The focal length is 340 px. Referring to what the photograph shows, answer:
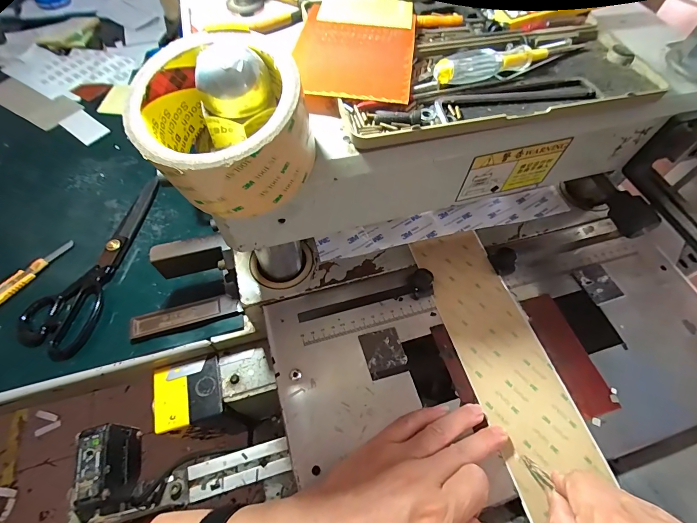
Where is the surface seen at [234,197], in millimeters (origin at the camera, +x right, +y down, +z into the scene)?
(-63, -36, 190)

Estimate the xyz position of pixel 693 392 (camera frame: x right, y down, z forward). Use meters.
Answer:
(0.312, 0.119, 0.310)

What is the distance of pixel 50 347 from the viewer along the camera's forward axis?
1.228ft

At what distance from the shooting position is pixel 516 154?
10.36 inches

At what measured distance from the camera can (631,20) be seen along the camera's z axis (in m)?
0.331

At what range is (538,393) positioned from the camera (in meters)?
0.301

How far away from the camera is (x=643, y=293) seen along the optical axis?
355mm

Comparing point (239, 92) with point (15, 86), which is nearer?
point (239, 92)

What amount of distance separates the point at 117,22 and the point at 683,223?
3.028 ft

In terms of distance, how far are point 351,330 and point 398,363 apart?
5.2 cm

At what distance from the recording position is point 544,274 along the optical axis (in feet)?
1.195

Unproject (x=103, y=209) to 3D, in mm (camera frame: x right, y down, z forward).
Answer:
(-333, -71, 466)

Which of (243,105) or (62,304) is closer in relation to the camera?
(243,105)

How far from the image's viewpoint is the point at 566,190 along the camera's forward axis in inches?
16.78

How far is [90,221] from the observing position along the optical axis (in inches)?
17.88

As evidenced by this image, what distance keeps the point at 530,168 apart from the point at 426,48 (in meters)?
0.128

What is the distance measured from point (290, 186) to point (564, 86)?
22.9 centimetres

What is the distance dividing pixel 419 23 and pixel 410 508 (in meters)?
0.365

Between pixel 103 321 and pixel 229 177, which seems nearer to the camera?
pixel 229 177

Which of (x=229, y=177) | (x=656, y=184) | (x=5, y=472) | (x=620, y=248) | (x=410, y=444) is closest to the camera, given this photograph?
(x=229, y=177)

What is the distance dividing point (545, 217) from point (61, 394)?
0.588 meters

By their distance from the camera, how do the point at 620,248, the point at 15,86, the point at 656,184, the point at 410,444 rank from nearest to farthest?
the point at 410,444 < the point at 656,184 < the point at 620,248 < the point at 15,86

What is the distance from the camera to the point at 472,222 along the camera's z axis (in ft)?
1.270
